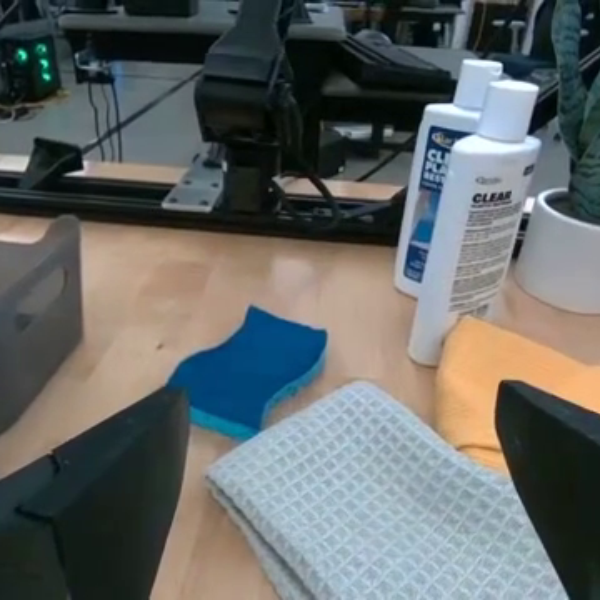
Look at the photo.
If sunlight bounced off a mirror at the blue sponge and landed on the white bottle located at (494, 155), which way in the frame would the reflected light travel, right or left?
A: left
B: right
B

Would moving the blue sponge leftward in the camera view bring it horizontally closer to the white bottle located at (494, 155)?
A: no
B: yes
A

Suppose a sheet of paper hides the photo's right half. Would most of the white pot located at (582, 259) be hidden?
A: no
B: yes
B

